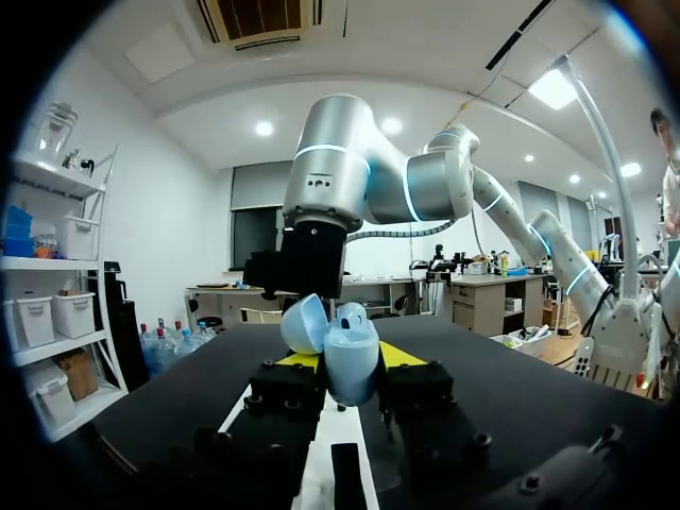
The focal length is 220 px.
Q: Farther one, the lid at (305, 324) or the surface at (180, 213)?
A: surface at (180, 213)
Q: What depth does the camera see the surface at (167, 345) at? I need it in m. Leave out the unit.
A: 1.14
Q: Estimate how far from the lens the surface at (378, 70) is. I need it in m. Leave out the unit.
A: 1.37
Q: How far apart are the lid at (305, 324) and the surface at (458, 108) in real space, point to point? I need it in m. Leave out the unit.
A: 2.52
Q: So how far is the surface at (243, 211) from the surface at (239, 383)? I need it in m. Leave out the unit.
A: 3.22
Q: Which one is less deep in the scene, the surface at (239, 383) or the surface at (458, 108)?
A: surface at (239, 383)
